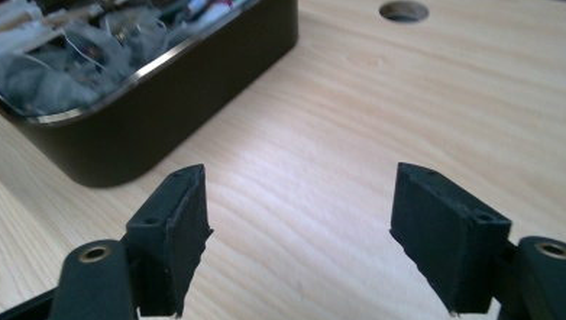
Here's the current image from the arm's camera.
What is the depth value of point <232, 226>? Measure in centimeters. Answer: 19.0 centimeters or so.
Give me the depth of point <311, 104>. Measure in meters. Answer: Around 0.252 meters.
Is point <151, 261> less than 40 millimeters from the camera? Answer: nope
